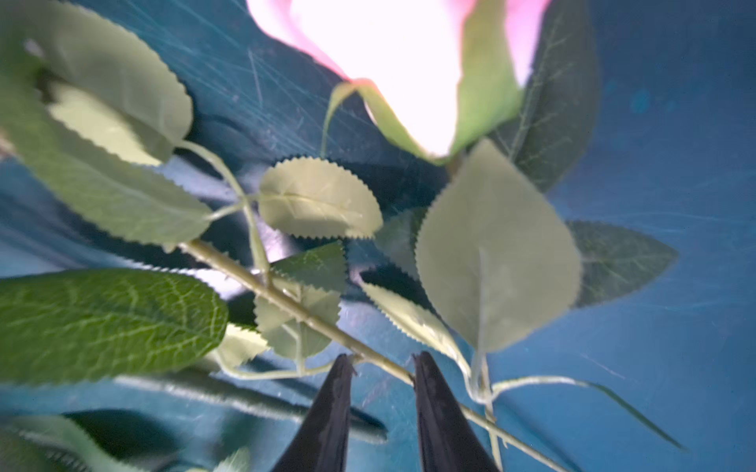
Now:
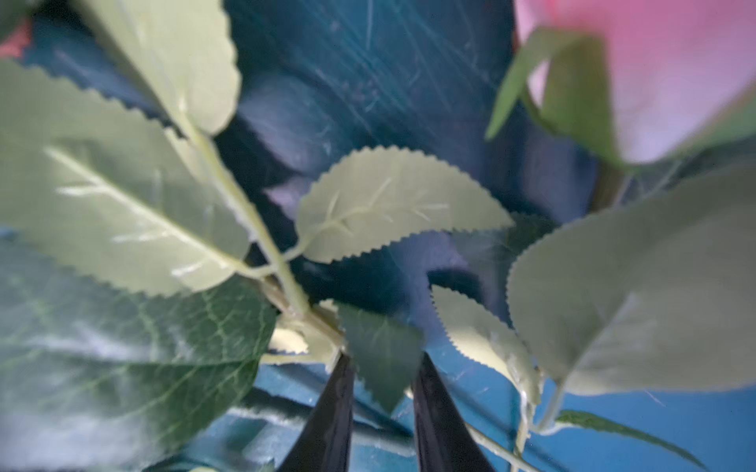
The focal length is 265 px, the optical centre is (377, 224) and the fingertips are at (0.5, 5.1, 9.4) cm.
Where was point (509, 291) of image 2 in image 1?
[420, 275]
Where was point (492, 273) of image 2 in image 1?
[411, 263]
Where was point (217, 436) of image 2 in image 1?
[204, 437]
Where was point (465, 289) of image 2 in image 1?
[390, 285]
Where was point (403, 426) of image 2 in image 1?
[370, 416]
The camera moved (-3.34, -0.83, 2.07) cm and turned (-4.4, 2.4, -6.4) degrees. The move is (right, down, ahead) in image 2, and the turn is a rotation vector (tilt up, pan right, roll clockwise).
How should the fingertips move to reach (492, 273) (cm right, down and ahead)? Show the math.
Match in image 1: (411, 263)
Lens distortion: small
Corrected for the turn = (411, 263) rotated by (4.4, -2.4, 6.4) degrees = (396, 245)
Disparity in x = 396 - 492 = -96 px
Pixels from centre = 396 - 377 = 19 px
Depth = (focal length * move right - pixels from centre * move ahead) / disparity = (265 * (-3.34) - 19 * 2.07) / (-96) = (-885.1 - 39.33) / (-96) = -924.43 / (-96) = 9.6 cm
Right of the camera = (x - centre x) * depth / focal length = (492 - 377) * 9.6 / 265 = 4.2 cm
Down from the camera = (y - centre y) * depth / focal length = (273 - 224) * 9.6 / 265 = 1.8 cm
Offset = (right, down, depth) - fingertips = (4.2, 1.8, 9.6) - (0.5, 5.1, 9.4) = (3.7, -3.3, 0.2) cm
If I closed now, would that point be between the fingertips? no
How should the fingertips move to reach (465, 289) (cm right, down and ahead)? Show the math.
Match in image 1: (390, 285)
Lens distortion: small
Corrected for the turn = (390, 285) rotated by (4.4, -2.4, 6.4) degrees = (373, 264)
Disparity in x = 373 - 465 = -92 px
Pixels from centre = 373 - 377 = -4 px
Depth = (focal length * move right - pixels from centre * move ahead) / disparity = (265 * (-3.34) - (-4) * 2.07) / (-92) = (-885.1 - (-8.28)) / (-92) = -876.82 / (-92) = 9.5 cm
Right of the camera = (x - centre x) * depth / focal length = (465 - 377) * 9.5 / 265 = 3.2 cm
Down from the camera = (y - centre y) * depth / focal length = (289 - 224) * 9.5 / 265 = 2.3 cm
Offset = (right, down, depth) - fingertips = (3.2, 2.3, 9.5) - (0.5, 5.1, 9.4) = (2.7, -2.8, 0.1) cm
If I closed now, would that point be between the fingertips? no
